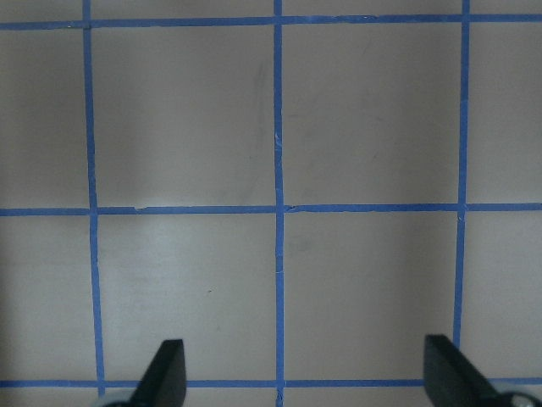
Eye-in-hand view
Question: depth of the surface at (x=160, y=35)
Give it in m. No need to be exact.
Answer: Roughly 0.50 meters.

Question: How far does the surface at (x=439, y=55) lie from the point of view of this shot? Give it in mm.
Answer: Roughly 498 millimeters.

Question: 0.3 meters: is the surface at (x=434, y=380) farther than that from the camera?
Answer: No.

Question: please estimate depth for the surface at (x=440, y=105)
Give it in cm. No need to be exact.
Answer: Roughly 50 centimeters.

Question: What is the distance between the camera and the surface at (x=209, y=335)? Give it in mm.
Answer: Roughly 531 millimeters.

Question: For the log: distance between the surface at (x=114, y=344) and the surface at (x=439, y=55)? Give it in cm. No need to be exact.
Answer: Roughly 57 centimeters.

